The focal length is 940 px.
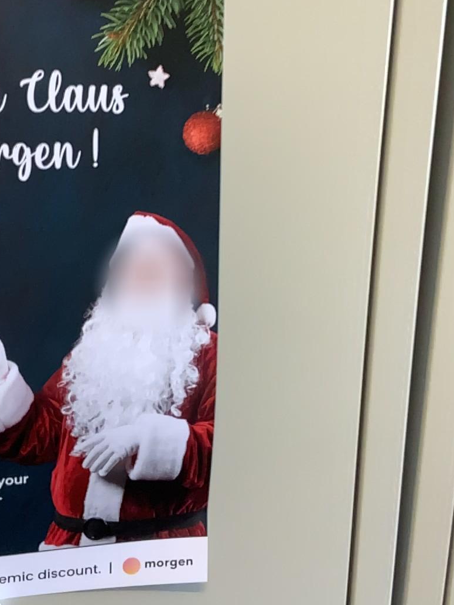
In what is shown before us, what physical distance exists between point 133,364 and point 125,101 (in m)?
0.15

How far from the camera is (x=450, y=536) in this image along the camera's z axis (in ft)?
2.24

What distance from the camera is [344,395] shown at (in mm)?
621

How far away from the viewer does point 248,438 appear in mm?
612

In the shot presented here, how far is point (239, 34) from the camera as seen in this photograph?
0.53m

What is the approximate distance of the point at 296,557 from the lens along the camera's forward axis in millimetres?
651

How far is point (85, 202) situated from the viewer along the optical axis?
52 centimetres

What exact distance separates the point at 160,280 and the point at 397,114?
18cm

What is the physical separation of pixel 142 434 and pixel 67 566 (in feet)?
0.33

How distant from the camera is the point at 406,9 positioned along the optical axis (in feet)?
1.81

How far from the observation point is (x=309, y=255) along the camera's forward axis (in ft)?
1.91

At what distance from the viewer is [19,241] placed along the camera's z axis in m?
0.51

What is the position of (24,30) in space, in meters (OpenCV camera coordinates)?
(-0.11, -0.14, 0.48)

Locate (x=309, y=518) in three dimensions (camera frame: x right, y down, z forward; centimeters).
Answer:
(5, 14, 64)

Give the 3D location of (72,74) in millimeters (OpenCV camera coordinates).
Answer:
(-84, -123, 499)

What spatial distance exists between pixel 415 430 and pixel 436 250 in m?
0.13
